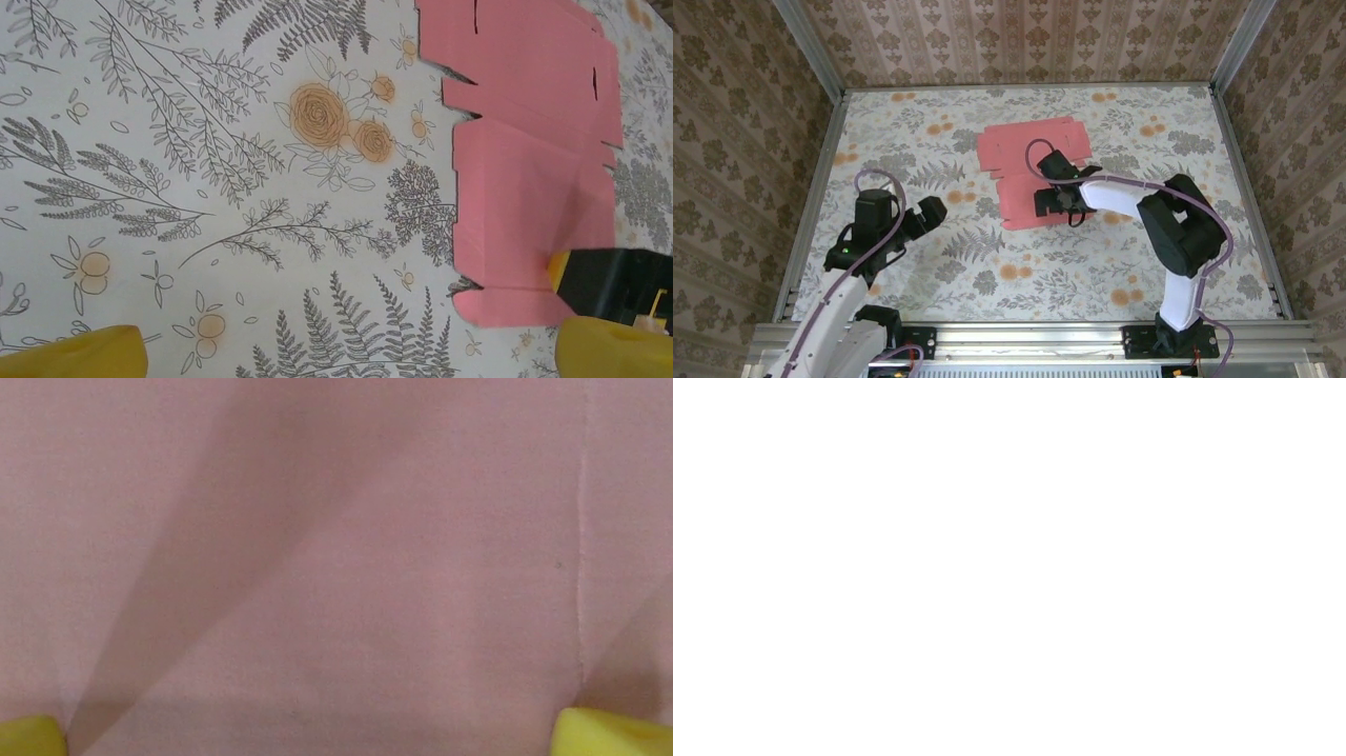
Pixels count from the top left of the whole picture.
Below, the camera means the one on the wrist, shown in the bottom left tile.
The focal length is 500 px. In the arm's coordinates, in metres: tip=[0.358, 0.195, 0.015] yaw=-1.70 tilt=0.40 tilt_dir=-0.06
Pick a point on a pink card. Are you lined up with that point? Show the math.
Pink card: pixel (299, 498)
Going straight down, the gripper lands at: (309, 731)
Error right in the image ~ -0.002 m
Error up in the image ~ 0.044 m
Image right, in the arm's axes = (cos(yaw), sin(yaw)) = (cos(-1.70), sin(-1.70)) = (-0.129, -0.992)
Image up, in the arm's axes = (-sin(yaw), cos(yaw)) = (0.992, -0.129)
Move = error right * image right + error up * image up = -0.002 * (-0.129, -0.992) + 0.044 * (0.992, -0.129) = (0.044, -0.004) m
New position = tip + move = (0.358, 0.195) + (0.044, -0.004) = (0.402, 0.191) m
Distance to move = sqrt(0.044**2 + (-0.004)**2) = 0.044 m
Lined up (within 0.02 m)? 0.044 >= 0.02, so no
